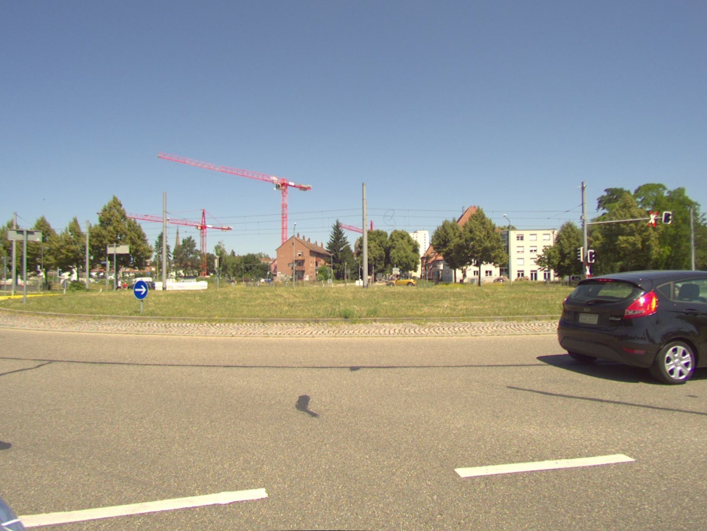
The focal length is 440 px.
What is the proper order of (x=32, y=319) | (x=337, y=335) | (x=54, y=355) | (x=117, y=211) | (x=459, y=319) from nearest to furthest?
(x=54, y=355), (x=337, y=335), (x=459, y=319), (x=32, y=319), (x=117, y=211)

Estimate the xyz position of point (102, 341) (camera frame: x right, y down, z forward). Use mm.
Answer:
(-5490, 1613, 9305)

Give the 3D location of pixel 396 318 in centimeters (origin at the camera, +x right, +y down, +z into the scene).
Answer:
(112, 137, 1180)

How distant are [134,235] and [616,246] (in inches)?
2700

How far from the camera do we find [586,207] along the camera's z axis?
37.1 meters

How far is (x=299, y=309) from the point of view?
14.5 m

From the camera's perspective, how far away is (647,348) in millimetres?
5684

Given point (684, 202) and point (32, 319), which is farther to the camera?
point (684, 202)

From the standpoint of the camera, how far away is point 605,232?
193 feet

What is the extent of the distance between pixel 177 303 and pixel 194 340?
8726mm

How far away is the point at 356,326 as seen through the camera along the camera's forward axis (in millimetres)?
11176

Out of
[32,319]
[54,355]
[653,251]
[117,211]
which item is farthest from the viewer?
[117,211]

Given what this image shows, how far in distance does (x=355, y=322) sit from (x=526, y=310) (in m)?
5.64

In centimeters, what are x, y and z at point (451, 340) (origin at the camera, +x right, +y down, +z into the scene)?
(201, 150, 930)

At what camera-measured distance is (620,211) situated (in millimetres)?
55970

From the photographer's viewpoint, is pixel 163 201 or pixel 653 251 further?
pixel 653 251

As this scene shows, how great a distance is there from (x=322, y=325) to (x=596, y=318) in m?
6.67

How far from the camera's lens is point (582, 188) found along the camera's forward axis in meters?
37.2

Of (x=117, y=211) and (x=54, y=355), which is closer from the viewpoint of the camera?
(x=54, y=355)

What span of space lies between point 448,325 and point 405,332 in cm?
174

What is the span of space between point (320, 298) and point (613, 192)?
192ft

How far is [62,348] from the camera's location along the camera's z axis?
845 cm

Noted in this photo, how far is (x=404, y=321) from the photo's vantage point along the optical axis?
38.1 ft
